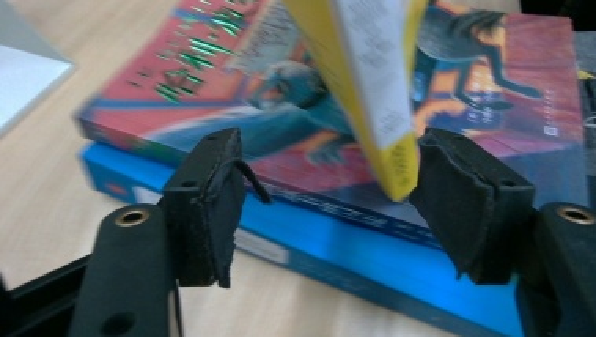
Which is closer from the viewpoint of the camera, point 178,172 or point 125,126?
point 178,172

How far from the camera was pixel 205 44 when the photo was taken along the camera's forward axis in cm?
20.2

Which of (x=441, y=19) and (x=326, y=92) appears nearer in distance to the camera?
(x=326, y=92)

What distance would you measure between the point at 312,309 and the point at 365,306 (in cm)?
2.6

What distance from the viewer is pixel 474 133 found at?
16.6 cm

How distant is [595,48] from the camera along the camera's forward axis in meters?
1.31

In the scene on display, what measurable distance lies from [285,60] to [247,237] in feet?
0.33

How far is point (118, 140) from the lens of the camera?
0.17 meters

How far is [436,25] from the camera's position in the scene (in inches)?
8.35

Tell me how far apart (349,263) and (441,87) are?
107mm

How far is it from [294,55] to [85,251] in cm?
15.7

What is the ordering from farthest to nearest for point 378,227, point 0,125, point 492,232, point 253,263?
point 0,125 → point 253,263 → point 378,227 → point 492,232

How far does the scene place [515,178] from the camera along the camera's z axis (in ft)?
0.24

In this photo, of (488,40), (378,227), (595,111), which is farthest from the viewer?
(595,111)

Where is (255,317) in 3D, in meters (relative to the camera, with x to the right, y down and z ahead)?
(-0.020, 0.072, 0.166)

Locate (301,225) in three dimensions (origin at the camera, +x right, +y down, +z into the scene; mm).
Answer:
(2, 26, 158)

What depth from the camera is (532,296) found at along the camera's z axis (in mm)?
67

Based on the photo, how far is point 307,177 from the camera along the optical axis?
152 mm

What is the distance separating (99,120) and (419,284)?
0.555 ft

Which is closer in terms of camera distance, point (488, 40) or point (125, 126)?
point (125, 126)

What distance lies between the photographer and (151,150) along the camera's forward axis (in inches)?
6.68

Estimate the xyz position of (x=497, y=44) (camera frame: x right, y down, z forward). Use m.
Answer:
(0.122, -0.076, 0.202)

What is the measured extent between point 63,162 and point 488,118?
9.85 inches
